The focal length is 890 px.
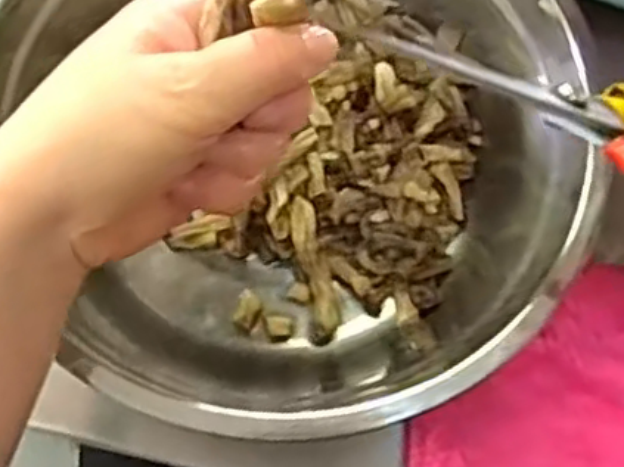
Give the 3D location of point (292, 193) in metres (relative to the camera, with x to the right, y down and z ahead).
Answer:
(-0.009, -0.018, 0.395)

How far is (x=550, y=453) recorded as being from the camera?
0.38 meters

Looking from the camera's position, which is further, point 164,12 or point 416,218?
point 416,218

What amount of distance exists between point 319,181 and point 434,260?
62mm

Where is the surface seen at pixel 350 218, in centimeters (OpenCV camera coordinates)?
(1.7, -0.7, 40.0)

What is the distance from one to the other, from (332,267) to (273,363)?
0.164 feet

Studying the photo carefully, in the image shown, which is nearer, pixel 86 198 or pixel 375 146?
pixel 86 198

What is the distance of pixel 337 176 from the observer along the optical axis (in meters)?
0.40

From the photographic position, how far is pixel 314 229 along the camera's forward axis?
0.39 meters

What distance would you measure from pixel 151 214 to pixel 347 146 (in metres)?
0.14

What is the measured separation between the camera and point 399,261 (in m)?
0.40

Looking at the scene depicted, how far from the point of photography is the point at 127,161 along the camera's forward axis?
25.6 centimetres

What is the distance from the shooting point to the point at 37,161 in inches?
9.64

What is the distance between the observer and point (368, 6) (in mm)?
431

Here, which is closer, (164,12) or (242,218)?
(164,12)

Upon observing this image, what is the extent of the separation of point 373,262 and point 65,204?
181 mm

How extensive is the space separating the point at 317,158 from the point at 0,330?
17.3 cm

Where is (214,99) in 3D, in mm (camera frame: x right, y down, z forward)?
(-29, -39, 257)

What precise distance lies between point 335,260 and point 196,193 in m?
0.13

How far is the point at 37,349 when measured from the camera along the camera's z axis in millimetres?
276

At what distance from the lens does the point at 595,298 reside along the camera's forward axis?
405 millimetres
